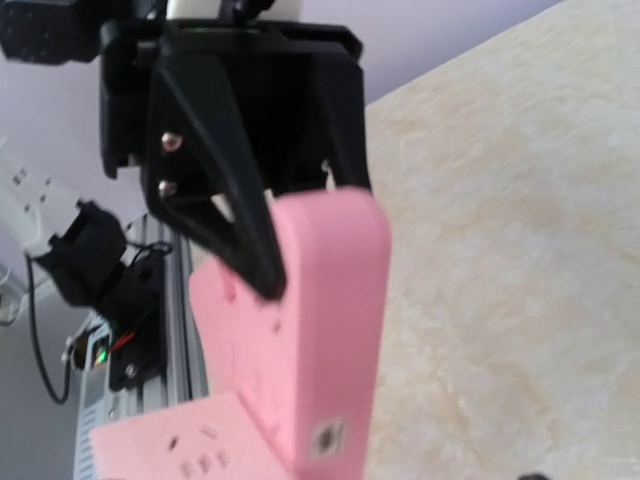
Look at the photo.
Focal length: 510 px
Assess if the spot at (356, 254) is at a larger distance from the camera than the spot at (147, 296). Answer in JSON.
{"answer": false}
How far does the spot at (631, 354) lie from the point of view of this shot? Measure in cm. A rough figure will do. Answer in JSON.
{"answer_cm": 30}
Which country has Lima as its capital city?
Peru
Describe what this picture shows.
A black gripper is holding a pink power socket beside a pale, marbled surface, with robotic equipment and cables in the background.
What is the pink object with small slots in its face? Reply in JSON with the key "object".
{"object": "power socket"}
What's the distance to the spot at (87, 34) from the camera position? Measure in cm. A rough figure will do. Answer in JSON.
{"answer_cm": 23}
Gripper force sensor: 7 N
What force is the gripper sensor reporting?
The gripper force sensor reports 7 N.
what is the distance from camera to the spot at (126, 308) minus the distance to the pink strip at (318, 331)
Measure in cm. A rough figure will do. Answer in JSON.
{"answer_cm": 39}
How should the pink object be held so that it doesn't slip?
Firmly, by its flat sides
